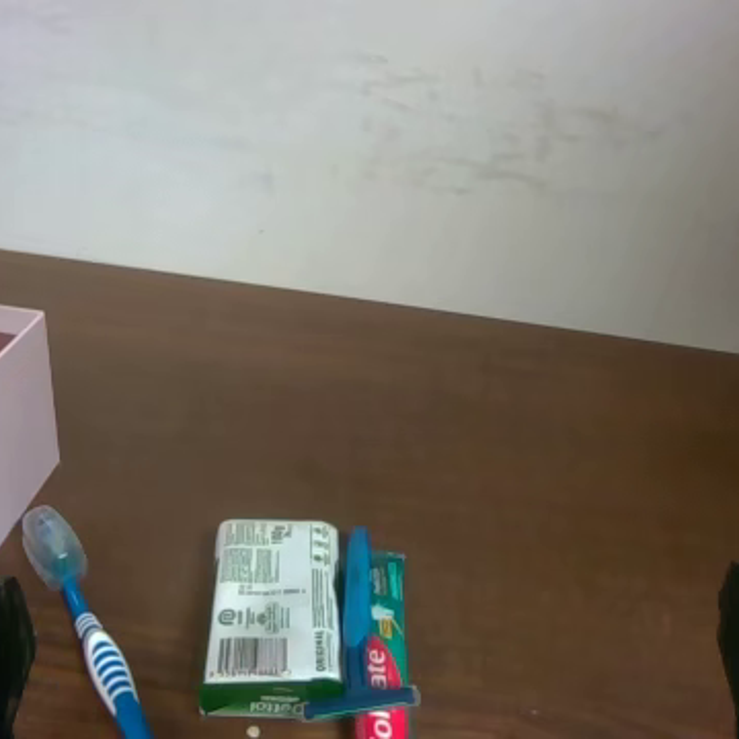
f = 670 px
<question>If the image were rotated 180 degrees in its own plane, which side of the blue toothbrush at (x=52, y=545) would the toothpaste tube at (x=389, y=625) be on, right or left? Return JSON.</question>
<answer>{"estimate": "left"}</answer>
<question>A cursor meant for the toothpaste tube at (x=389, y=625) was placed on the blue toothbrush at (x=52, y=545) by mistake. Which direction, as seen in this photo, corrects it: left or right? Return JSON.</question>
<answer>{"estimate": "right"}</answer>
